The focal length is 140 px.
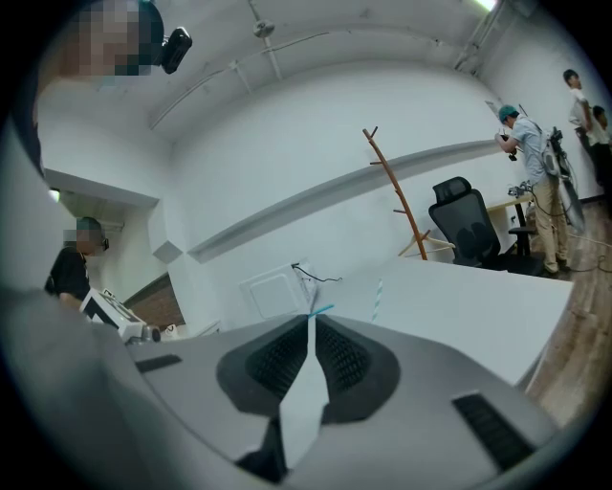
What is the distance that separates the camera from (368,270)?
3.202 ft

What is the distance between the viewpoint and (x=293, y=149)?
3.591 feet

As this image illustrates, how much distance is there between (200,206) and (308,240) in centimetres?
112.9

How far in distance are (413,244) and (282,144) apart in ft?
4.341

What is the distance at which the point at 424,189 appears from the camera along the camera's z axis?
1084mm

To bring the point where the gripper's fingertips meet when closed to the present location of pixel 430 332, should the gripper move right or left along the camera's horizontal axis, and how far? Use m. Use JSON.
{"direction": "right", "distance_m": 0.282}

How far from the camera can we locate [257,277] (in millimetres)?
625

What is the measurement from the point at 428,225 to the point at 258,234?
1.540 m

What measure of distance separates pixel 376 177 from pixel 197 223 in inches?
68.48

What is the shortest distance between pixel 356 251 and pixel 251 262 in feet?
3.037

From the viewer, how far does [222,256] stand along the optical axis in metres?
1.309

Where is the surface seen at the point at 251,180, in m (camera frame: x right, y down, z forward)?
(-0.503, -0.550, 1.137)

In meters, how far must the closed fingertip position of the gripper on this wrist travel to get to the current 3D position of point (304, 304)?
0.542

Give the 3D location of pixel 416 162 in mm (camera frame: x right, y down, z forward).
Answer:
(1026, -785, 1085)

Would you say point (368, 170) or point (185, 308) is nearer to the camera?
point (368, 170)

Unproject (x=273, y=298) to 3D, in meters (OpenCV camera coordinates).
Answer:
(-0.157, 0.240, 0.608)

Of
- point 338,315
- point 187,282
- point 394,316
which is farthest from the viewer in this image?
point 187,282

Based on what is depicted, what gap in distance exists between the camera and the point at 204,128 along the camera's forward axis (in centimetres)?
124.6

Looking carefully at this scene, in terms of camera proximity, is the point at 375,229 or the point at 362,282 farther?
the point at 375,229

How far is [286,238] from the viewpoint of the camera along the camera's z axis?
1.229 m

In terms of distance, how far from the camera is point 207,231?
1188 mm

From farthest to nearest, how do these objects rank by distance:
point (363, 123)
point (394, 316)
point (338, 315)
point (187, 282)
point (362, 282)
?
point (187, 282)
point (363, 123)
point (362, 282)
point (338, 315)
point (394, 316)

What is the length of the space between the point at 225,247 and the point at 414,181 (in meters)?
1.914

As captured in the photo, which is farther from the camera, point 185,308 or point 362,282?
point 185,308

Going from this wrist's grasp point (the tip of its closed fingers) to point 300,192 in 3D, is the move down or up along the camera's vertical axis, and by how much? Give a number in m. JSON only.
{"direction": "up", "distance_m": 0.451}

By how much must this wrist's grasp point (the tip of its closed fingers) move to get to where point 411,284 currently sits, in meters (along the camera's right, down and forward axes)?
(0.421, 0.112, 0.395)

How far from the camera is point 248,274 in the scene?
1269 millimetres
